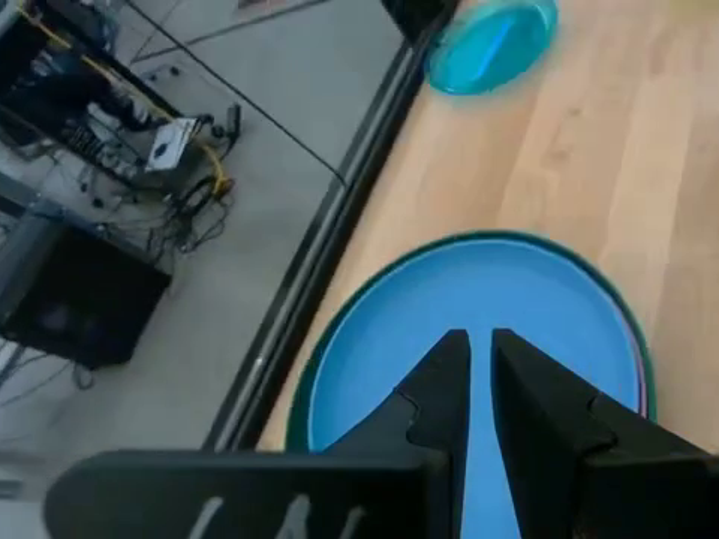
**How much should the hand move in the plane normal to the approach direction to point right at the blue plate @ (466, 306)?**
Right 0.4 inches, then down 3.0 inches

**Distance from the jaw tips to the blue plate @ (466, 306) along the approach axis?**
8.1 inches

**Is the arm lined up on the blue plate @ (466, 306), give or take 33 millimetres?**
No

